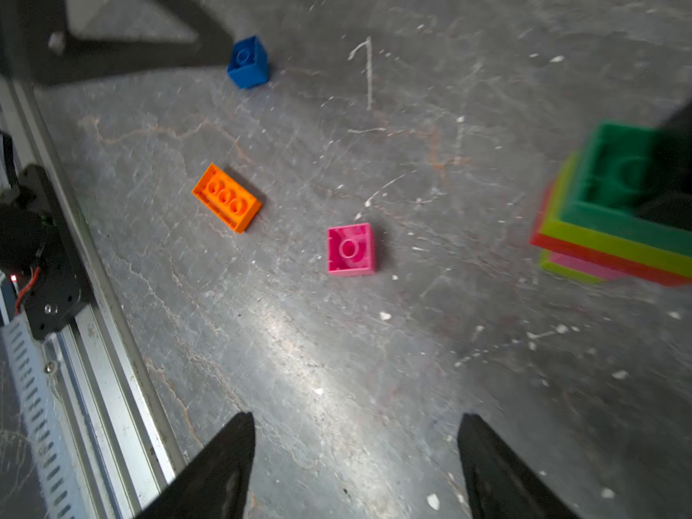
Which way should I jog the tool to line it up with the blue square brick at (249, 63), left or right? left
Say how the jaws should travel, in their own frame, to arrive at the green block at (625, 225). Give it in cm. right by 9.4, up by 5.2, forward by 3.7
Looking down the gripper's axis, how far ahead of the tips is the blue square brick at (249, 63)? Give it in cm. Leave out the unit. 25.2
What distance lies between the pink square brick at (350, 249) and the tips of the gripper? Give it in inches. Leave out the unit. 5.1
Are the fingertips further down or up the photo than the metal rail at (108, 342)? Down
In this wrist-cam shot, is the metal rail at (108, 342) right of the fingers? No
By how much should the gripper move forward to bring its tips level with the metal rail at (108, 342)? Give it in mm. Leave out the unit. 148
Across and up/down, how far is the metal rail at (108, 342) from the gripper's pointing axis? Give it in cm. left by 23.9, down by 9.9
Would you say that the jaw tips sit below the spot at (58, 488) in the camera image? No
